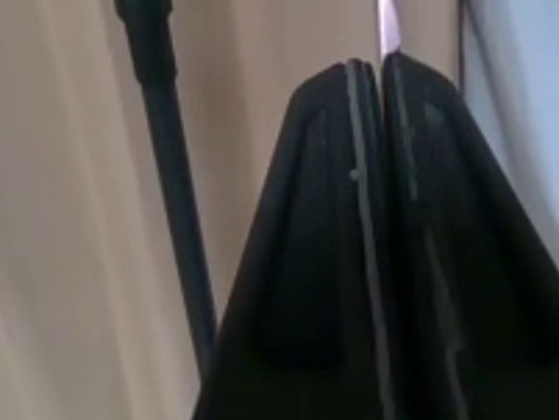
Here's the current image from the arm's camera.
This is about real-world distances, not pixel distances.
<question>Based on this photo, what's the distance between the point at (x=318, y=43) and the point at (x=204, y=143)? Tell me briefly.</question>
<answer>Just about 6.3 inches.</answer>
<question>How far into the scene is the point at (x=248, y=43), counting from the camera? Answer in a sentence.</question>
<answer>The point at (x=248, y=43) sits about 32.6 inches away.</answer>
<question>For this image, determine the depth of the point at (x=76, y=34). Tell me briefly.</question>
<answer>Looks like 31.6 inches.</answer>
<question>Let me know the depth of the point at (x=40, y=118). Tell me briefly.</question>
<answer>Close to 34.4 inches.</answer>
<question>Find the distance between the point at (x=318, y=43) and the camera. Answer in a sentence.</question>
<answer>The depth is 31.2 inches.</answer>
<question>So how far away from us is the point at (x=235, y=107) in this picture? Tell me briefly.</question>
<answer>Around 34.3 inches.</answer>
